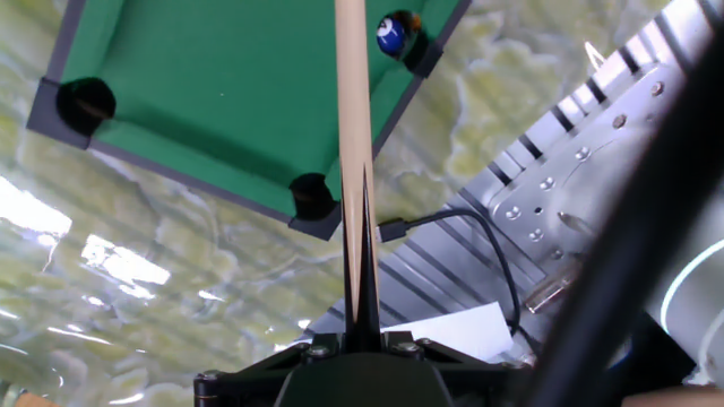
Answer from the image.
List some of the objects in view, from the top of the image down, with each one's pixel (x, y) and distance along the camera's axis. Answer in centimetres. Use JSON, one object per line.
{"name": "blue billiard ball", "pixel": [390, 33], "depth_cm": 38.3}
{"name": "green mini pool table", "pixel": [235, 101], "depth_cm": 38.5}
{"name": "silver metal plate", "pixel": [578, 175], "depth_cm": 53.9}
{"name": "black cable", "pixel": [396, 228], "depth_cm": 53.0}
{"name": "white paper", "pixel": [482, 332], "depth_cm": 52.4}

